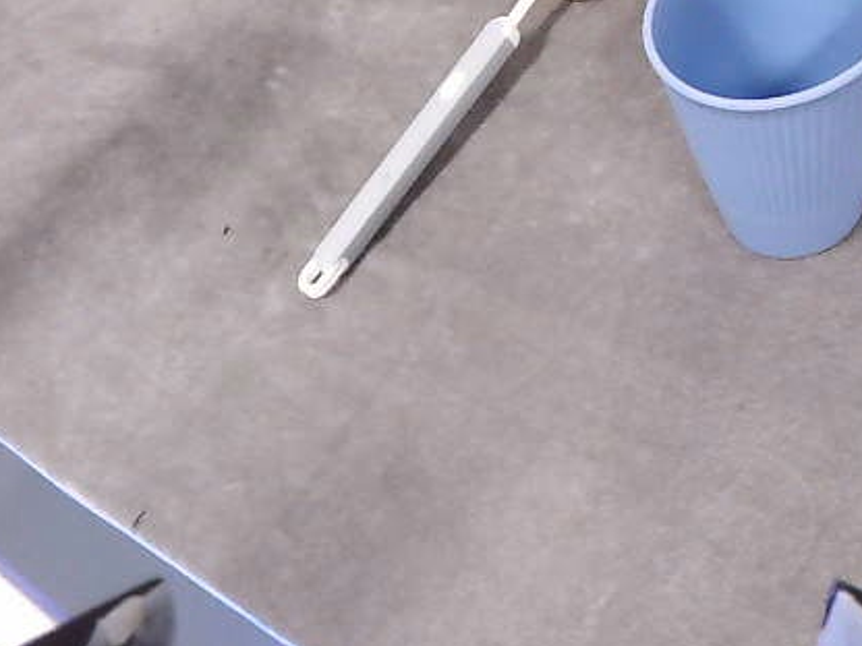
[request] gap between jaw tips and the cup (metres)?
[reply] That's about 0.268 meters.
